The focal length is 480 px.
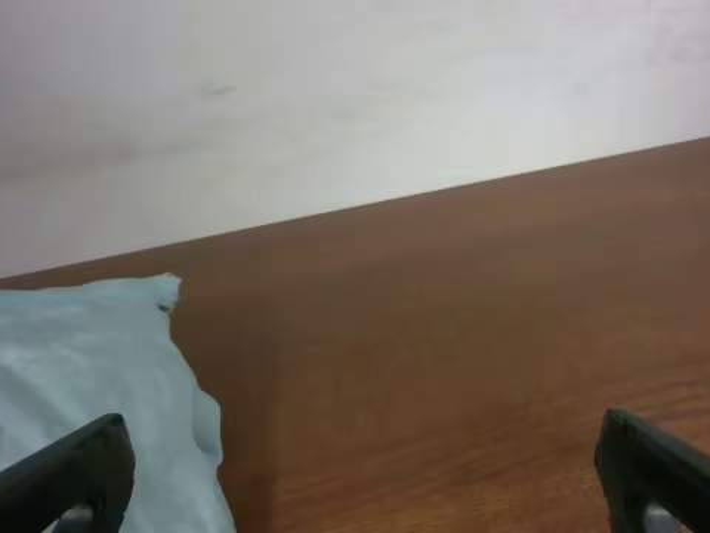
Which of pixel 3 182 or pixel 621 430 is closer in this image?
pixel 621 430

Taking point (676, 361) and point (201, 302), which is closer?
point (676, 361)

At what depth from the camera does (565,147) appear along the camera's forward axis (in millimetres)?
639

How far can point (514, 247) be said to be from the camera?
48.0 cm

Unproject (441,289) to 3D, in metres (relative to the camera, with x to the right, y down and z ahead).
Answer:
(0.079, 0.021, 0.436)

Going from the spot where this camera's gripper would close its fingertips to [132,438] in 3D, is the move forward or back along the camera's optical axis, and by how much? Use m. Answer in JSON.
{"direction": "forward", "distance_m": 0.141}

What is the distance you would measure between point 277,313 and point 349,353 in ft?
0.313

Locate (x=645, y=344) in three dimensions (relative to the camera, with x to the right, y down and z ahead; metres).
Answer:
(0.210, 0.056, 0.338)

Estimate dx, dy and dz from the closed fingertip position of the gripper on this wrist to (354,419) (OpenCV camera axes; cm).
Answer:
(-0.2, 6.8, 22.5)

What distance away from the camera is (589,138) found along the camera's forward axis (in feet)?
2.095

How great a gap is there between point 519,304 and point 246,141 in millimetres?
367

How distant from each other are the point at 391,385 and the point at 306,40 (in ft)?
1.301

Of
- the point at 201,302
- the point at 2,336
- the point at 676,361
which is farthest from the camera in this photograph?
the point at 201,302

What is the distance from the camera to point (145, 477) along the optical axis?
9.11 inches

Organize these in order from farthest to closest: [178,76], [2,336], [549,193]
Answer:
[549,193], [178,76], [2,336]

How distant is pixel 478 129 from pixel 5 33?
1.740ft

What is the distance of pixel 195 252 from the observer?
1.899 feet

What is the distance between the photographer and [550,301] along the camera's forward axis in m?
0.397

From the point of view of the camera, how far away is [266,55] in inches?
21.14

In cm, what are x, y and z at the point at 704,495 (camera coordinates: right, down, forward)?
(4.9, 3.2, 6.5)

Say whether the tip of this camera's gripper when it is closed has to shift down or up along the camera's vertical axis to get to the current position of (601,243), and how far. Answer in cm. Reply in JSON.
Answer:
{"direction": "up", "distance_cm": 5.6}

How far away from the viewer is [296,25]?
20.81 inches

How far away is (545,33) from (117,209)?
0.559 metres

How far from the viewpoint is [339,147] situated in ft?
1.947

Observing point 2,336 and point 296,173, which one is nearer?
point 2,336

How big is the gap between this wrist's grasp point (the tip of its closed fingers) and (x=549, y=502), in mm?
207

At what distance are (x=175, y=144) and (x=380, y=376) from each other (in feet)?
1.259
